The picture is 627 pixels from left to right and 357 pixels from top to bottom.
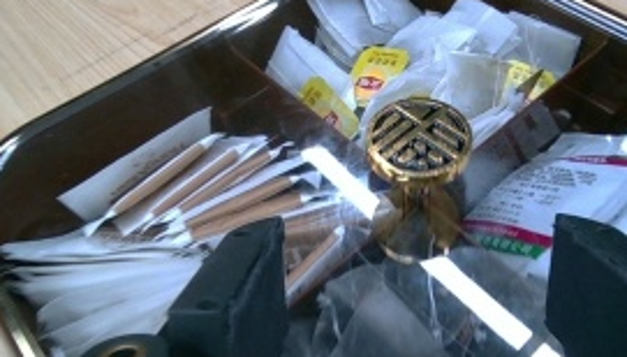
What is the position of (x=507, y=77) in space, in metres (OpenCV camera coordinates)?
(0.085, -0.044, 0.215)

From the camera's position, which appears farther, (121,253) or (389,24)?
(389,24)

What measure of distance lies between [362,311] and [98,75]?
24.9 centimetres

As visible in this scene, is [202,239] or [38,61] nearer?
[202,239]

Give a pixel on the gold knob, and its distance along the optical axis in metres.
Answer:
(419, 144), 0.150 metres

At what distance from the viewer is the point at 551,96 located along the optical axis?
20.5 centimetres

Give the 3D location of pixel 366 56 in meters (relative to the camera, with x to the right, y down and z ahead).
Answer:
(0.025, -0.056, 0.237)

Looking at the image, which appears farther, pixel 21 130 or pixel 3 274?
pixel 21 130

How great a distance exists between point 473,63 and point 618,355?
6.25 inches

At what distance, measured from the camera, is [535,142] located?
0.22 meters

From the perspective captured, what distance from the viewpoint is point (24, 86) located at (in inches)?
13.03

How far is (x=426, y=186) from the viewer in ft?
0.49

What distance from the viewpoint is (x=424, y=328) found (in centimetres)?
14.7

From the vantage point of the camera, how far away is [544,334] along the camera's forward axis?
0.447 feet

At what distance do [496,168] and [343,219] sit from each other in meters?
0.08

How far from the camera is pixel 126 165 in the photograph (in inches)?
8.42

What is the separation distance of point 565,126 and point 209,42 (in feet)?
0.57

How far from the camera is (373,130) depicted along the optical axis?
0.15 metres
